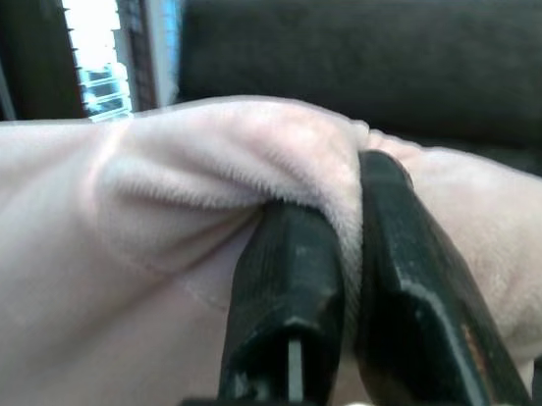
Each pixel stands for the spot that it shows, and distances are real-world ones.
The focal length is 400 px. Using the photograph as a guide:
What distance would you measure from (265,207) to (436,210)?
1.39 inches

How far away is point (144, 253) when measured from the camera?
0.271ft

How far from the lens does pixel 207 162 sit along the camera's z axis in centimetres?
7.2

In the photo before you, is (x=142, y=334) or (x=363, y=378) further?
(x=142, y=334)

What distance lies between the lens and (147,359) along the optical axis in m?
0.10

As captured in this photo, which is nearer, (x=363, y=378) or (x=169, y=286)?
(x=363, y=378)

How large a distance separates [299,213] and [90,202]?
1.83 inches

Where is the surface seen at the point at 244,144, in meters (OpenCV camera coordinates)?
(-0.005, -0.011, 0.070)

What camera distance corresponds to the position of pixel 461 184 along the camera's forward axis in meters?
0.08

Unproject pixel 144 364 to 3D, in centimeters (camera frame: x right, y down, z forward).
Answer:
(-3.0, 3.9, 9.6)

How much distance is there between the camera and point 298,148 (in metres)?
0.07

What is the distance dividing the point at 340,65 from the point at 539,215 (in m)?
0.58

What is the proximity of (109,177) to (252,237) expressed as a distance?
34 millimetres

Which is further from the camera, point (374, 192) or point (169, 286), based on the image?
point (169, 286)

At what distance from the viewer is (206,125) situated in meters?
0.07

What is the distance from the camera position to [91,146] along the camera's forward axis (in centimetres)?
9.7

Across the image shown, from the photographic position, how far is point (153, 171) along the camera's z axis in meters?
0.08

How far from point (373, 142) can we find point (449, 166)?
0.059 ft

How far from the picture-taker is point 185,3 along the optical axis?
0.78 metres

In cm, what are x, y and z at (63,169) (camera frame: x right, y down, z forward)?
(-5.2, -0.9, 9.8)

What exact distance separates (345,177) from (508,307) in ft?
0.13
